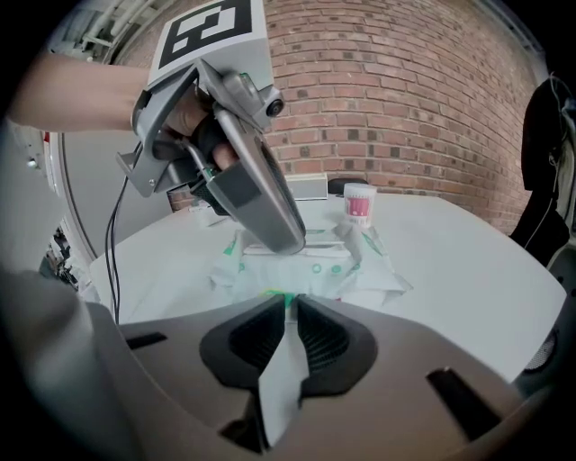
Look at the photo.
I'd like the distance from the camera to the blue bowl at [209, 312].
No blue bowl visible
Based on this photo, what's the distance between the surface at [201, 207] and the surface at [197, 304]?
0.467 m
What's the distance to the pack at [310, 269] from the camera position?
0.108 m
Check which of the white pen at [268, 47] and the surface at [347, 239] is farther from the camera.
Not in the image
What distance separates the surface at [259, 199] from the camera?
0.071 m
